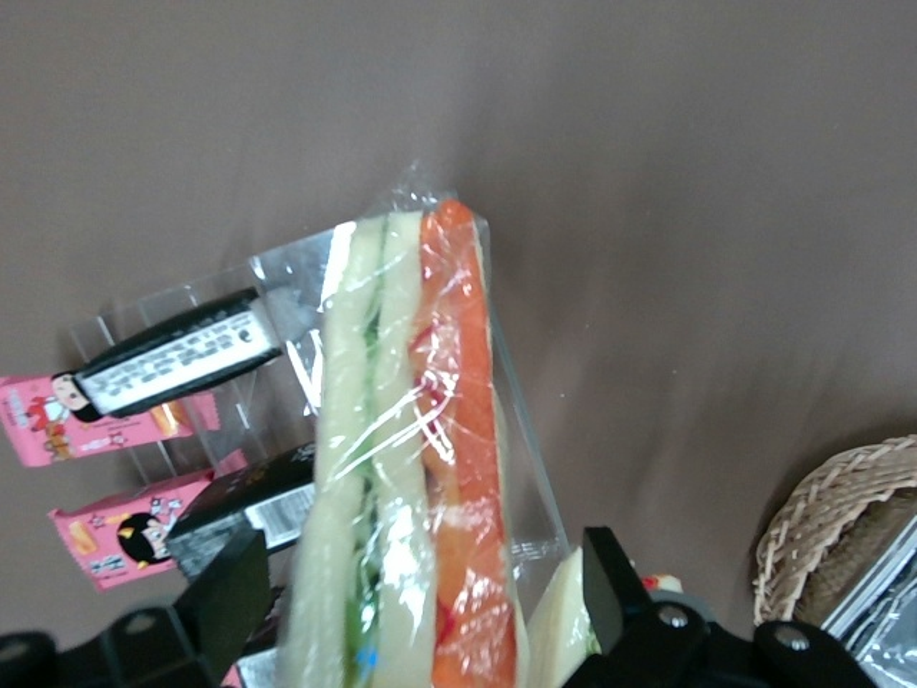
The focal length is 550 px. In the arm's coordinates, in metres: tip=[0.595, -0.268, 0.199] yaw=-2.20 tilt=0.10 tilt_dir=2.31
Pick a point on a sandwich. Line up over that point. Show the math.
Sandwich: pixel (409, 459)
Going straight down, the gripper lands at: (430, 534)
Offset right in the image ~ -0.004 m
Offset up in the image ~ 0.027 m
Image right, in the arm's axes = (cos(yaw), sin(yaw)) = (cos(-2.20), sin(-2.20)) = (-0.589, -0.808)
Image up, in the arm's axes = (-sin(yaw), cos(yaw)) = (0.808, -0.589)
Move = offset right * image right + offset up * image up = -0.004 * (-0.589, -0.808) + 0.027 * (0.808, -0.589) = (0.024, -0.013) m
Goal = tip + move = (0.595, -0.268) + (0.024, -0.013) = (0.619, -0.281) m
Length of the move = sqrt(0.024**2 + (-0.013)**2) = 0.027 m
Lined up before moving (within 0.02 m)? 0.027 >= 0.02, so no
